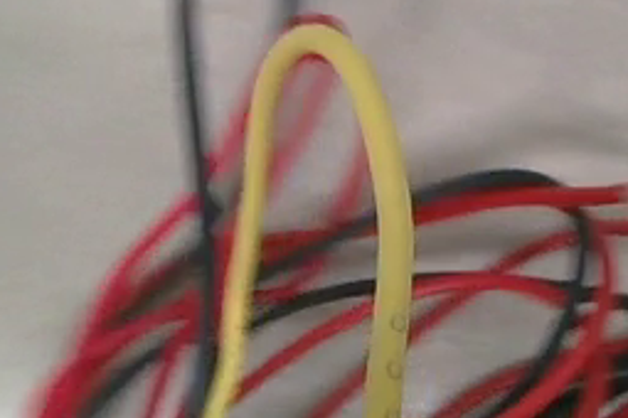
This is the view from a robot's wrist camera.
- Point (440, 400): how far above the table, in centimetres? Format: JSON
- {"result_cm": 0.0}
